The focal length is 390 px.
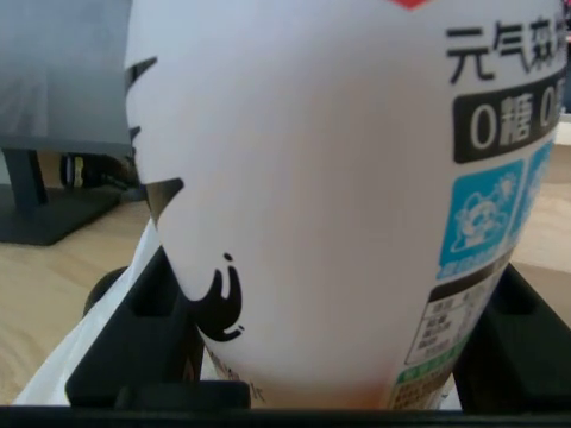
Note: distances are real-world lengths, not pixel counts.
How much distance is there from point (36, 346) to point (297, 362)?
0.32 metres

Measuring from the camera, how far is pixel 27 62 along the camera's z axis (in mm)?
486

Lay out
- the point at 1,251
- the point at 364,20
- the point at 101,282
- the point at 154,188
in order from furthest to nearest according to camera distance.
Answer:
the point at 1,251 → the point at 101,282 → the point at 154,188 → the point at 364,20

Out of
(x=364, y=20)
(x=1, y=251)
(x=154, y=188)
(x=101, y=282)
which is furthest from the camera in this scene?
(x=1, y=251)

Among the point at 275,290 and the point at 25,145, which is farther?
the point at 25,145

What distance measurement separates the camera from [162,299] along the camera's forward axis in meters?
0.09

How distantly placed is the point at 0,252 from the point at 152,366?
1.642ft

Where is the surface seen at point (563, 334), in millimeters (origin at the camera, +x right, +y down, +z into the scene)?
(53, 23, 73)

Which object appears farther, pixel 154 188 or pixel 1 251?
pixel 1 251

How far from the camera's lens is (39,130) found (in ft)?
1.63

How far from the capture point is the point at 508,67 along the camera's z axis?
0.168 ft

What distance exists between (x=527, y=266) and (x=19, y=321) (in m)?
0.52

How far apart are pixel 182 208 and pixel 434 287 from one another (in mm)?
42

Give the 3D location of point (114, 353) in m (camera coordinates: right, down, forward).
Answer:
(-0.031, 0.026, 0.072)

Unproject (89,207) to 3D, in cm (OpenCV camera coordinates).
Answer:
(-28.1, -0.9, 56.7)

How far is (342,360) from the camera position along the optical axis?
0.222ft

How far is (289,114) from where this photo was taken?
4.9 cm

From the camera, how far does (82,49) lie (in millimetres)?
480

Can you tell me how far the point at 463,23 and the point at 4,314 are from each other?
0.42m

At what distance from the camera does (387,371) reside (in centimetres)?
7.0

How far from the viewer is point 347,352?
66 millimetres

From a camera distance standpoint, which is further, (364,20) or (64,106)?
(64,106)
